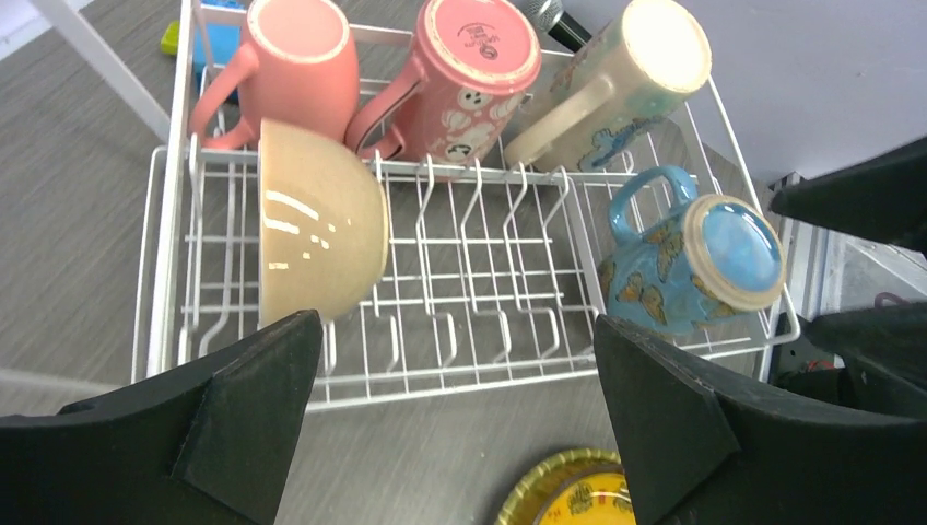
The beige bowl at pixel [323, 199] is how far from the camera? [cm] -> 21.9
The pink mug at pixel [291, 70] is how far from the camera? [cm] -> 27.0
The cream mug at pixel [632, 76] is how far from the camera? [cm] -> 30.6
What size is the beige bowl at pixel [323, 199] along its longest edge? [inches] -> 3.6
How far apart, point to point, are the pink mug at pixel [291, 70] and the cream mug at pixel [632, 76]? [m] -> 0.212
